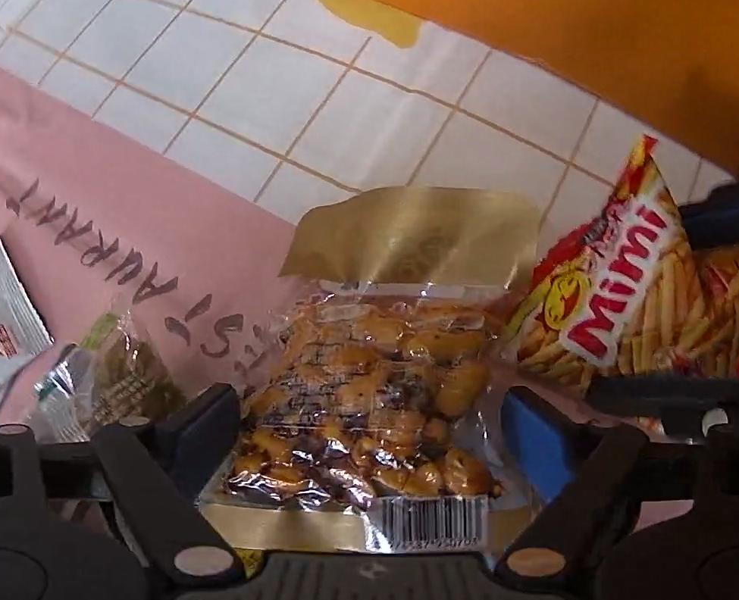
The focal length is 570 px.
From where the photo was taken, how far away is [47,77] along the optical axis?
237mm

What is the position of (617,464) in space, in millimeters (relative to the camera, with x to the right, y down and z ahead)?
(41, 28, 84)

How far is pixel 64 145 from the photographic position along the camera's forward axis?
0.222 meters

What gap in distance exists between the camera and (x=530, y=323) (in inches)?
6.02

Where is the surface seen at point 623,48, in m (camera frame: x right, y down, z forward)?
(0.090, -0.088, 0.171)

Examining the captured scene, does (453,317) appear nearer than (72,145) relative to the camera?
Yes

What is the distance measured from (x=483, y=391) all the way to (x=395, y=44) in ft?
0.488

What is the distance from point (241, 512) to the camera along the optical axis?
0.427ft

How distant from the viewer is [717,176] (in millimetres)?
186

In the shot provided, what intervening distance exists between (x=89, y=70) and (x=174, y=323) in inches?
5.61

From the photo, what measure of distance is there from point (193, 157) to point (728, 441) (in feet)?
0.660

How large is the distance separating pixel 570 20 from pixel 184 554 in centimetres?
19.7

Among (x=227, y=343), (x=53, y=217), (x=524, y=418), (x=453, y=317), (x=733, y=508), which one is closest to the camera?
(x=733, y=508)

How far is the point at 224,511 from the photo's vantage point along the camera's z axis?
0.131m

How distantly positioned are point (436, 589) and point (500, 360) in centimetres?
10.4

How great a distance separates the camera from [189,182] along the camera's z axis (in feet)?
0.682

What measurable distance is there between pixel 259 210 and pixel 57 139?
0.371ft

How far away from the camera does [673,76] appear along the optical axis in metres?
0.168

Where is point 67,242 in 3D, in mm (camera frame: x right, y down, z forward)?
(-124, -22, 207)

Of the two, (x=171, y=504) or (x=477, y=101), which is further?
(x=477, y=101)

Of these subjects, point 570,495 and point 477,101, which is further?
point 477,101

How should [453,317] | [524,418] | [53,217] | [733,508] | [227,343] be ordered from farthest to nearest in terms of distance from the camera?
[53,217], [227,343], [453,317], [524,418], [733,508]

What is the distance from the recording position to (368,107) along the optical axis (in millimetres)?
208
